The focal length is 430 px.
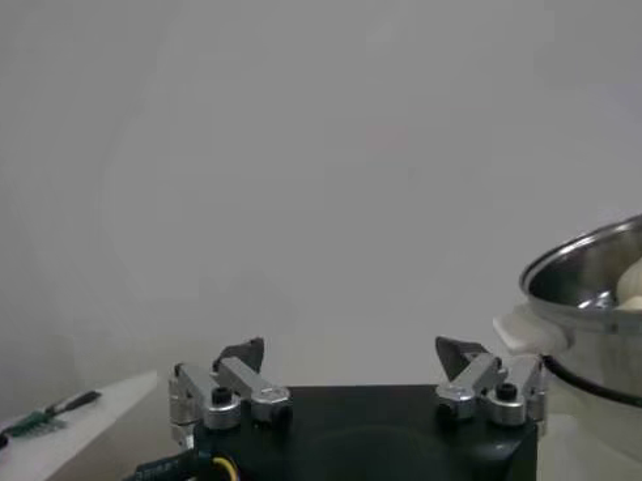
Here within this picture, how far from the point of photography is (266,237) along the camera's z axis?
74.2 centimetres

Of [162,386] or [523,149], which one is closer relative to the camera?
[523,149]

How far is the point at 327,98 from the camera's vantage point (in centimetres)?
70.4

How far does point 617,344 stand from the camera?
292 mm

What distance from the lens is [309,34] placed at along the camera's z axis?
27.40 inches

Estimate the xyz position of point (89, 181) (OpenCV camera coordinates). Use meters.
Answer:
(-0.415, -0.106, 0.773)

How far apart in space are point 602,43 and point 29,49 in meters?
0.96

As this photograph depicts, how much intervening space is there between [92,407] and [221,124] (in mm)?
477

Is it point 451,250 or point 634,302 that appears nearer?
point 634,302

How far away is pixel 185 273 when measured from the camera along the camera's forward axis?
2.516 ft

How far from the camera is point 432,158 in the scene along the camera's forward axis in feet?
2.27

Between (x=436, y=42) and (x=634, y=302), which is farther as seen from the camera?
(x=436, y=42)

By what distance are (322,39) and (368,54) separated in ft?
0.26

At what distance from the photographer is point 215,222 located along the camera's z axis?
2.461 feet

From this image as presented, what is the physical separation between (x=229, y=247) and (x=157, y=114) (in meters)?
0.26

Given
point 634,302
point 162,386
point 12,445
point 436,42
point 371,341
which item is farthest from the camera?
point 162,386

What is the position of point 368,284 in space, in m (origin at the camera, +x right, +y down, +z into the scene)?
(0.080, 0.074, 0.729)

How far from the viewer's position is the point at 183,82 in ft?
2.41

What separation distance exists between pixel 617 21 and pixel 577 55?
0.236 ft

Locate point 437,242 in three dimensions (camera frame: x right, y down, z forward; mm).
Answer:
(192, 3, 708)

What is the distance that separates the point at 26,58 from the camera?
30.34 inches

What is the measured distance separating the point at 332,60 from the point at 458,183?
0.28m

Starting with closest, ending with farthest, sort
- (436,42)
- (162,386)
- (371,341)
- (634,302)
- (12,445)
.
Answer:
(634,302) < (12,445) < (436,42) < (371,341) < (162,386)
